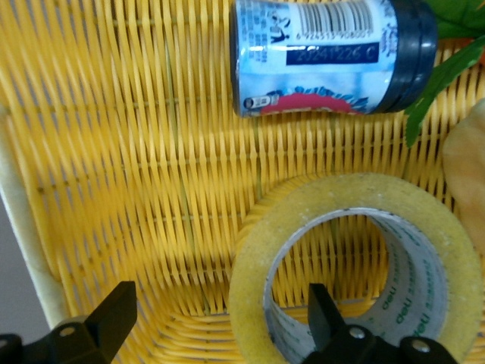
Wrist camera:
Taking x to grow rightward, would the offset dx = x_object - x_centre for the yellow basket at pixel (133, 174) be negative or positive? negative
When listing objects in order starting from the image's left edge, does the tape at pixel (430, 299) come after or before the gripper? after
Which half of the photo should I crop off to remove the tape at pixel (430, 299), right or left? right
